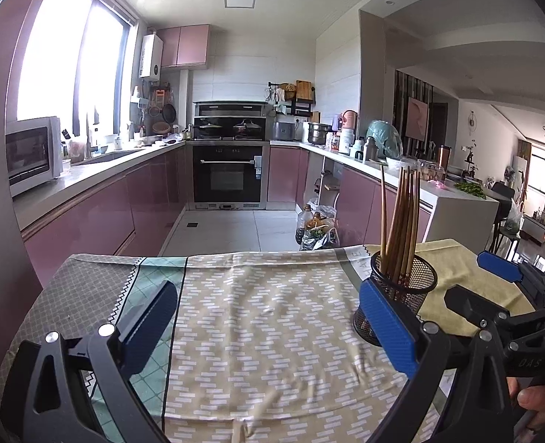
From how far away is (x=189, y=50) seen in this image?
1.975 meters

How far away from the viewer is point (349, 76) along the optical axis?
1.726 m

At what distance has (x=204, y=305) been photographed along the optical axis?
28.9 centimetres

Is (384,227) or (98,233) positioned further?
(98,233)

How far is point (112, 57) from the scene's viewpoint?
1.340 metres

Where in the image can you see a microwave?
(32, 152)

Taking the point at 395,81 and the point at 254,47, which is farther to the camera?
the point at 395,81

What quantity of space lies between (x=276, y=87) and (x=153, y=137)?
1663mm

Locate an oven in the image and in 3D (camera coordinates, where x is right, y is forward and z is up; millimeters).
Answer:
(229,174), at (-461, 2405, 512)

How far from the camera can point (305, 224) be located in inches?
72.88

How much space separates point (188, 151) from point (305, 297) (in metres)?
2.280

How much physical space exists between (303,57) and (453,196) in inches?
108.09

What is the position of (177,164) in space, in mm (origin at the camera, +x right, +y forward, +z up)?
(-902, 1993, 540)

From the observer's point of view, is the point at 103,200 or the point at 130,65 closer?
the point at 103,200

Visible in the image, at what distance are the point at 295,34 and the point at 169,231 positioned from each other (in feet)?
9.250

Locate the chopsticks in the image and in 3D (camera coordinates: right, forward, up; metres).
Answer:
[401,218], at (0.170, 0.266, 0.003)

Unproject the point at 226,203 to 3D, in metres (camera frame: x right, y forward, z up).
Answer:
(-0.519, 2.538, 0.204)

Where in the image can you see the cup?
(403, 296)

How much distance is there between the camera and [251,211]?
8.430ft

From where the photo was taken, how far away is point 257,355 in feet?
0.737

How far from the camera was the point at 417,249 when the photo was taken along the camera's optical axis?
465 mm
